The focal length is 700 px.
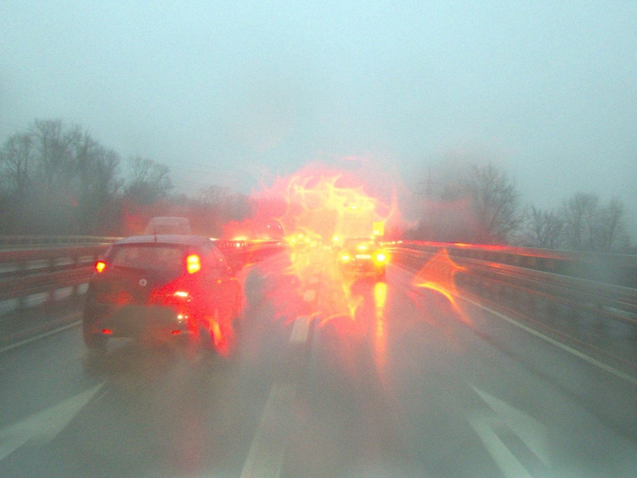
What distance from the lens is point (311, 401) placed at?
6673mm

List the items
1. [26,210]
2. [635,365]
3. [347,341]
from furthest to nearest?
1. [26,210]
2. [347,341]
3. [635,365]

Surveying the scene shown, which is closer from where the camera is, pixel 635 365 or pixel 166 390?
pixel 166 390

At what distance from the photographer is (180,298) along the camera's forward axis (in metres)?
7.62

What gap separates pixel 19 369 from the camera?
7.16 metres

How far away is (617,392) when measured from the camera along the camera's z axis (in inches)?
275

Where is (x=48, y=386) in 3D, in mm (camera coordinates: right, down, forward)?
(-2765, 1431, 7238)

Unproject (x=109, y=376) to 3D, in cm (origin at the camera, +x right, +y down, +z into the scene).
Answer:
(-219, 136, 739)

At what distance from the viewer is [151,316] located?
24.7 ft

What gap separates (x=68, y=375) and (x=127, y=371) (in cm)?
62

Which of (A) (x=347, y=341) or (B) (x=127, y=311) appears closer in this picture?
(B) (x=127, y=311)

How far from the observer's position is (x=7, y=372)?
6979 millimetres

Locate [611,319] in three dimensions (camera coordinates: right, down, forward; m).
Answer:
(4.75, 1.25, 11.35)

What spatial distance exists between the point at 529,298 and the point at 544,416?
984 cm

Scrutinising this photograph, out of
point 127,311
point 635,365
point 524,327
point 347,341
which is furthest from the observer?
point 524,327

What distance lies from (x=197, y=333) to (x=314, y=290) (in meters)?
10.9

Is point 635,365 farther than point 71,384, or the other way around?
point 635,365

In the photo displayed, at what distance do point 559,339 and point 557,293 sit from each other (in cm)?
388

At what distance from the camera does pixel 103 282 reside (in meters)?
7.47

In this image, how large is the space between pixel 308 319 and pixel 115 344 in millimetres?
5446

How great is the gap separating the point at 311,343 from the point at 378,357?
4.06 feet

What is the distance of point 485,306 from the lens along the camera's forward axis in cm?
1510

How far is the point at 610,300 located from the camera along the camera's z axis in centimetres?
1000
